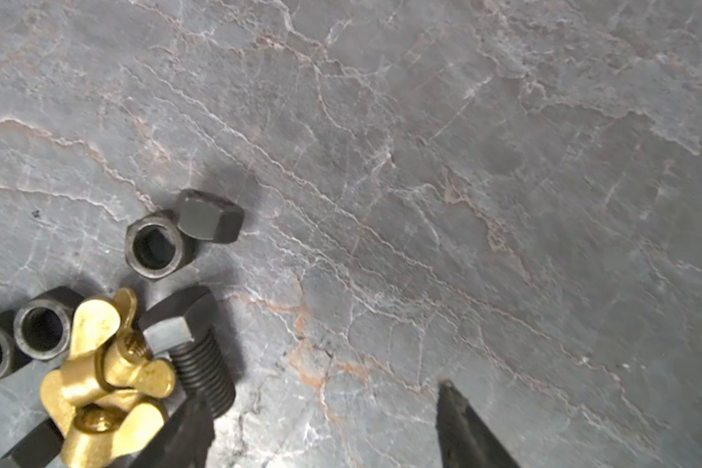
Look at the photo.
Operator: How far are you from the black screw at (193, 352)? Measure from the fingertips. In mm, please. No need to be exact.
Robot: about 54 millimeters
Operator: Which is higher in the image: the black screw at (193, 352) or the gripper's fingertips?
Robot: the black screw at (193, 352)
